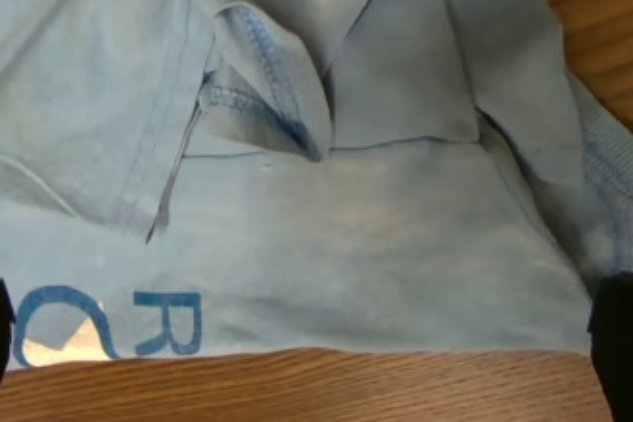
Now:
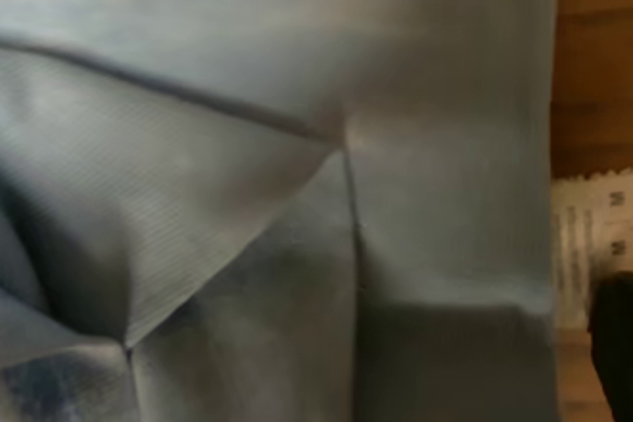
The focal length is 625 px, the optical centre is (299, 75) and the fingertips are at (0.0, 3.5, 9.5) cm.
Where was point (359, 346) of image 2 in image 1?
[453, 23]
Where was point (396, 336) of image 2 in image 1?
[468, 12]
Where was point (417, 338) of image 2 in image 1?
[479, 8]
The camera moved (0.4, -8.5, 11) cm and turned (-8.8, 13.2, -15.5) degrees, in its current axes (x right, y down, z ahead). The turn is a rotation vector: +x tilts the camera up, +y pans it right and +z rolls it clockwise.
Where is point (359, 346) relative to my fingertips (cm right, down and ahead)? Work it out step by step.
Match in image 1: (453, 23)
Lens distortion: small
Without the rotation = (453, 23) rotated by (8.8, -13.2, 15.5) degrees = (330, -48)
Disparity in y = -48 - 346 = -394 px
Pixels from centre = -48 - 75 = -123 px
Depth = (focal length * move down - pixels from centre * move ahead) / disparity = (625 * (-8.5) - (-123) * 11) / (-394) = (-5312.5 - (-1353)) / (-394) = -3959.5 / (-394) = 10.0 cm
Right of the camera = (x - centre x) * depth / focal length = (359 - 299) * 10.0 / 625 = 1.0 cm
Down from the camera = (y - centre y) * depth / focal length = (346 - 75) * 10.0 / 625 = 4.3 cm
From the fingertips = (right, down, depth) - fingertips = (1.0, 4.3, 10.0) - (0.0, 3.5, 9.5) = (1.0, 0.8, 0.5) cm
Would closing now pinch that exact spot? maybe
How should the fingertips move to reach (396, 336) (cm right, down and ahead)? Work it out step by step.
Match in image 1: (468, 12)
Lens distortion: small
Without the rotation = (468, 12) rotated by (8.8, -13.2, 15.5) degrees = (347, -54)
Disparity in y = -54 - 336 = -390 px
Pixels from centre = -54 - 75 = -129 px
Depth = (focal length * move down - pixels from centre * move ahead) / disparity = (625 * (-8.5) - (-129) * 11) / (-390) = (-5312.5 - (-1419)) / (-390) = -3893.5 / (-390) = 10.0 cm
Right of the camera = (x - centre x) * depth / focal length = (396 - 299) * 10.0 / 625 = 1.6 cm
Down from the camera = (y - centre y) * depth / focal length = (336 - 75) * 10.0 / 625 = 4.2 cm
From the fingertips = (right, down, depth) - fingertips = (1.6, 4.2, 10.0) - (0.0, 3.5, 9.5) = (1.6, 0.7, 0.5) cm
Would closing now pinch that exact spot? yes
